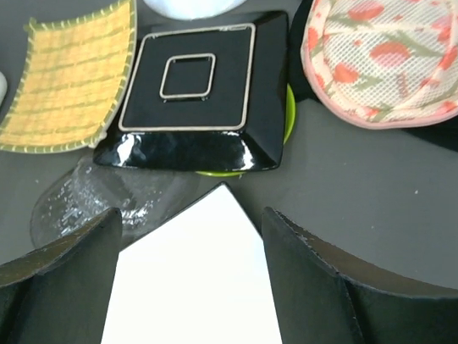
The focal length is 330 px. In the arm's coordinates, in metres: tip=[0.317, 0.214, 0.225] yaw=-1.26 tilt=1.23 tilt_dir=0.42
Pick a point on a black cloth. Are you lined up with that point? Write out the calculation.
Black cloth: at (450, 135)
Spot straight below the gripper: (253, 253)
Error right in the picture ≈ 0.186 m
Error up in the picture ≈ 0.099 m
Picture right, in the arm's axes = (cos(yaw), sin(yaw)) = (cos(-1.26), sin(-1.26)) = (0.306, -0.952)
Picture up, in the arm's axes = (-sin(yaw), cos(yaw)) = (0.952, 0.306)
Move = error right · picture right + error up · picture up = 0.186 · (0.306, -0.952) + 0.099 · (0.952, 0.306) = (0.151, -0.147) m
New position = tip + move = (0.317, 0.214) + (0.151, -0.147) = (0.468, 0.067) m
Distance to move = √(0.151² + (-0.147)²) = 0.211 m
Lined up (within 0.02 m)? 0.211 ≥ 0.02, so no
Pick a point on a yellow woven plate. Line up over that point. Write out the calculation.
Yellow woven plate: at (78, 63)
Spot straight below the gripper: (253, 253)
Error right in the picture ≈ -0.227 m
Error up in the picture ≈ 0.262 m
Picture right, in the arm's axes = (cos(yaw), sin(yaw)) = (cos(-1.26), sin(-1.26)) = (0.306, -0.952)
Picture up, in the arm's axes = (-sin(yaw), cos(yaw)) = (0.952, 0.306)
Move = error right · picture right + error up · picture up = -0.227 · (0.306, -0.952) + 0.262 · (0.952, 0.306) = (0.180, 0.296) m
New position = tip + move = (0.317, 0.214) + (0.180, 0.296) = (0.497, 0.510) m
Distance to move = √(0.180² + 0.296²) = 0.346 m
Lined up already (within 0.02 m)? 0.346 ≥ 0.02, so no
